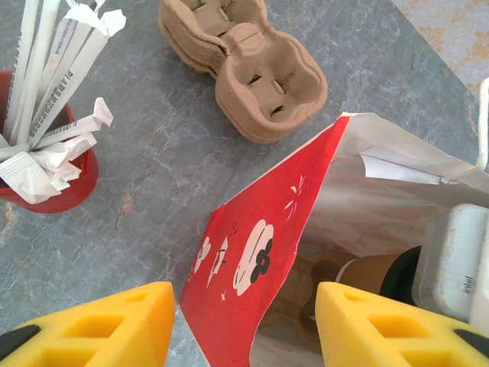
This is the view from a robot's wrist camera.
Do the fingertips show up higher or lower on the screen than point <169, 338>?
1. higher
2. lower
1
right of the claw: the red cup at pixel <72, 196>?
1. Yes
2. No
2
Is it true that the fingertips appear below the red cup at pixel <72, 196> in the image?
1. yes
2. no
1
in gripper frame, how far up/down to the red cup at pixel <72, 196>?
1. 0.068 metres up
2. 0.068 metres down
2
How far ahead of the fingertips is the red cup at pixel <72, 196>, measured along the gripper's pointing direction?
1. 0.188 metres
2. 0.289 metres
1
